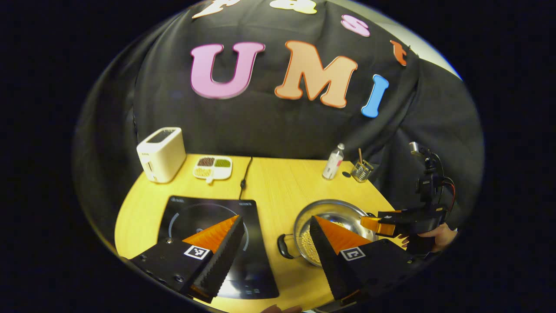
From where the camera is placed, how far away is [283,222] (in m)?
0.374

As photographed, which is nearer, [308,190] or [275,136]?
[308,190]

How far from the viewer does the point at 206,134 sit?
1.835 ft

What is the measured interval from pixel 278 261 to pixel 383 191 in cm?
87.2

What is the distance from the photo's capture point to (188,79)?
388mm

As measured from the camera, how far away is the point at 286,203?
0.451 m

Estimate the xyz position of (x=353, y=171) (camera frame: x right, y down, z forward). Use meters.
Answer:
(0.401, 0.076, 0.655)

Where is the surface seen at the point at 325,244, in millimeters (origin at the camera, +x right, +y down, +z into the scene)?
(40, 82, 89)

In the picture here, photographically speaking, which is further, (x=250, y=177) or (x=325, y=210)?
(x=250, y=177)

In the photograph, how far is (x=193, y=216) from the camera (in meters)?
0.283

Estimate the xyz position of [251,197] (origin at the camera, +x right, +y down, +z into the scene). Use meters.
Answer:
(-0.091, 0.150, 0.445)

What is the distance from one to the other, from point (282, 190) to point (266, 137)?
0.276 metres

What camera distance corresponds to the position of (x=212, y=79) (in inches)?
16.34

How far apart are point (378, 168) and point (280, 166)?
24.88 inches

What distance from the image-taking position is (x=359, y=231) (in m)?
0.321

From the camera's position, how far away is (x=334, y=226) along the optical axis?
0.381ft

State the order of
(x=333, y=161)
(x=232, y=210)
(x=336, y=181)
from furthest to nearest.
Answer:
(x=336, y=181), (x=333, y=161), (x=232, y=210)

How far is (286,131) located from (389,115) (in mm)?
613

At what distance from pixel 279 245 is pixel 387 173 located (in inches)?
32.68

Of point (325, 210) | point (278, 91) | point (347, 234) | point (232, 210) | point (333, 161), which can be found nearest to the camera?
point (347, 234)

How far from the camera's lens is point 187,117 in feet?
1.610

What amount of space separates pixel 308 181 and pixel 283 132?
0.885ft

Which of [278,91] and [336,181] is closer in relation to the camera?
[278,91]
